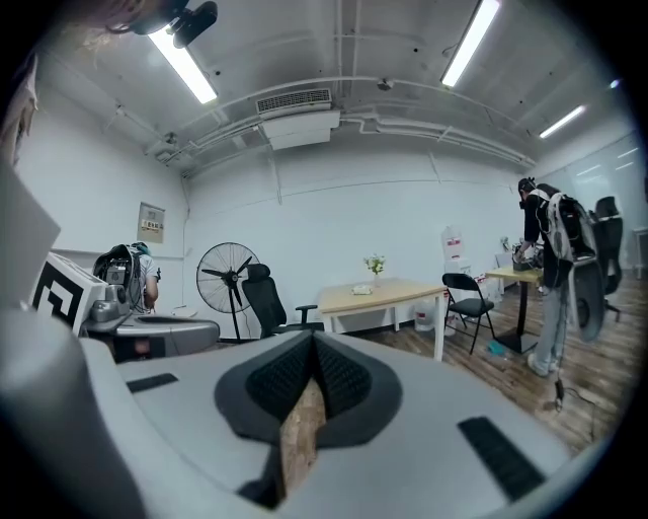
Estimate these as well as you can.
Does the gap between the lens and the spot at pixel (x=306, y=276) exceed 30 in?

yes

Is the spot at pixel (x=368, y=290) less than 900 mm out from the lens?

no

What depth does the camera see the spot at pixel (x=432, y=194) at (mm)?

1976 mm

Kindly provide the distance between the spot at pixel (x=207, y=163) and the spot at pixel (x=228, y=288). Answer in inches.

89.3 in

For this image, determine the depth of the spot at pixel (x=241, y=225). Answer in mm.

2105 mm

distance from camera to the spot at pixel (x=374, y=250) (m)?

1.985 m

